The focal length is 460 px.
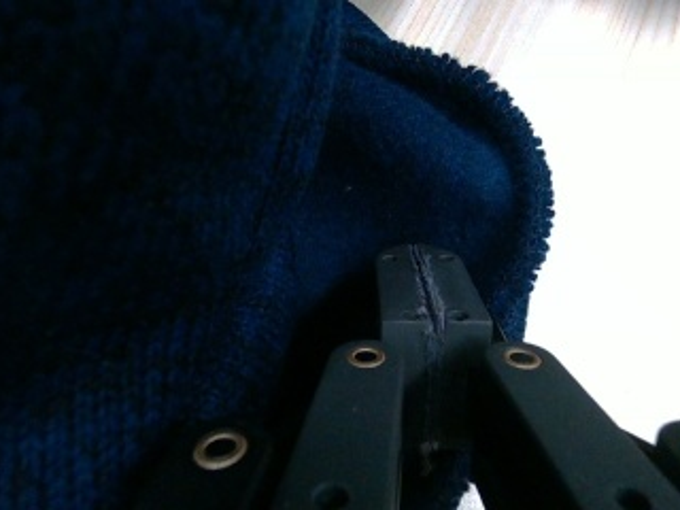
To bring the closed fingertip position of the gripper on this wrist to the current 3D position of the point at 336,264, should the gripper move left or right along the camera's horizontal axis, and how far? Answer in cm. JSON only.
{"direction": "left", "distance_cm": 1.9}

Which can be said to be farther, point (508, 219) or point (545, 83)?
point (545, 83)

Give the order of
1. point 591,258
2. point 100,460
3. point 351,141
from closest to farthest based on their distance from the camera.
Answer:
point 100,460 < point 351,141 < point 591,258

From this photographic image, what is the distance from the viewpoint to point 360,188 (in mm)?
100

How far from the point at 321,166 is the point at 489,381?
0.06 meters

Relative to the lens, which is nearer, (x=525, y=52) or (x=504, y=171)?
(x=504, y=171)

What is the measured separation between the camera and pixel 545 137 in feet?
0.43

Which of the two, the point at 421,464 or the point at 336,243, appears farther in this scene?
the point at 336,243

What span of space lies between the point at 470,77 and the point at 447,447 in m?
0.08

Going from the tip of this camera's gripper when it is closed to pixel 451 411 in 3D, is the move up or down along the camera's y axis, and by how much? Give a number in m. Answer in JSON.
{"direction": "down", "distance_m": 0.019}

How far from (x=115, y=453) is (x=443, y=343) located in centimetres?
4.9

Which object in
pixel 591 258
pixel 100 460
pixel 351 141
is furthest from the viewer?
pixel 591 258

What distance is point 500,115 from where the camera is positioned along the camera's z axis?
102 mm

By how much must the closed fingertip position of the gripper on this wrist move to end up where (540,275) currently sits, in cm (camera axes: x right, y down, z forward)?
(3.6, -0.2, 0.8)

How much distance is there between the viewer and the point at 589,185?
5.09 inches

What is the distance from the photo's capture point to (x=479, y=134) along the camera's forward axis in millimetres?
104

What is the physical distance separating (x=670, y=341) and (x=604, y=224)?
3.6 centimetres

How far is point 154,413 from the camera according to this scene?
0.07 meters

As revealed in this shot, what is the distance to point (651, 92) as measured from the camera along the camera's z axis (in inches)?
5.55

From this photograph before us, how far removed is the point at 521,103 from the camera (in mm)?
134

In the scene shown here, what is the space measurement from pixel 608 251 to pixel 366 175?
0.249ft

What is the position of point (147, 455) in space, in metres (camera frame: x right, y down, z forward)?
(-0.027, 0.028, 0.067)

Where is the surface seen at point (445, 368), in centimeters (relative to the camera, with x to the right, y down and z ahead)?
(1.7, 1.8, 7.4)

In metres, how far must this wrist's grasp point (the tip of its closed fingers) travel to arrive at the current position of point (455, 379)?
0.04

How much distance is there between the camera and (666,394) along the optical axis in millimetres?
115

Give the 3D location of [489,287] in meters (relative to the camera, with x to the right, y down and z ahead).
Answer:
(0.032, 0.007, 0.096)

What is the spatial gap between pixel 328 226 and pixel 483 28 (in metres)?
0.09
